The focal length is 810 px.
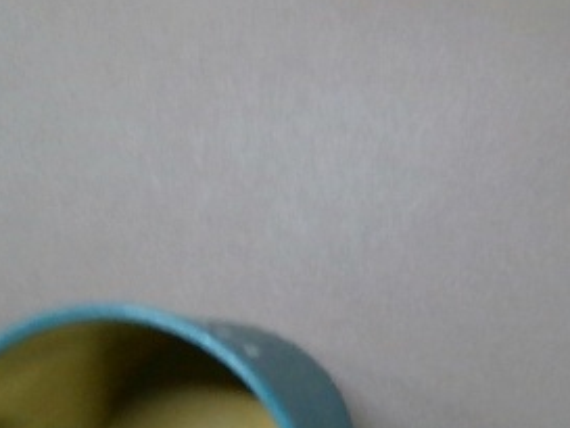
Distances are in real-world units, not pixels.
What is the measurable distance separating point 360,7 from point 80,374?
0.14 m

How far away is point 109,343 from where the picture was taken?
8.53 inches

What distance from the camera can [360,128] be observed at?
0.25m

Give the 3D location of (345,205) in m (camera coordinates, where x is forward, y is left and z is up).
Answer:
(0.248, -0.019, 0.003)

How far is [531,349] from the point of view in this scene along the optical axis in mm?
232

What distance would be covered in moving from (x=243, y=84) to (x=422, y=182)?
6.6 cm

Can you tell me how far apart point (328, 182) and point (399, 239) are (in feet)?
0.09

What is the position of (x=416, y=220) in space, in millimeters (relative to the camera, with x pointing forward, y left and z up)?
(243, -40, -2)

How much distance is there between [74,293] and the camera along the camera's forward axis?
260 mm

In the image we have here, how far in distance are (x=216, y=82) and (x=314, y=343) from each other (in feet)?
0.29

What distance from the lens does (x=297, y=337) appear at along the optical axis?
0.24 m

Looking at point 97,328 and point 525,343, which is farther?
point 525,343

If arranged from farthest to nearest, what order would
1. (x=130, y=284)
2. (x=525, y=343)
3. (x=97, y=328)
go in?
(x=130, y=284) > (x=525, y=343) > (x=97, y=328)

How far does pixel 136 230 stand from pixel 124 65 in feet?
0.18

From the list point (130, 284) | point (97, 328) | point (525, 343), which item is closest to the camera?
point (97, 328)

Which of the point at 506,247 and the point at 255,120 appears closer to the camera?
the point at 506,247

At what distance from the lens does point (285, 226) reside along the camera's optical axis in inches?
9.85

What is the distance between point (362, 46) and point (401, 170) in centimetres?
4.2

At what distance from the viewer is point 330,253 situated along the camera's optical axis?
9.70 inches

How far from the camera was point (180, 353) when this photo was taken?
0.24 meters

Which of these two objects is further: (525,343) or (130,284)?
(130,284)

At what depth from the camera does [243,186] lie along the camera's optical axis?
0.835 feet

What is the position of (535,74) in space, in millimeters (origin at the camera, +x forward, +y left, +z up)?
(243, -77, 43)
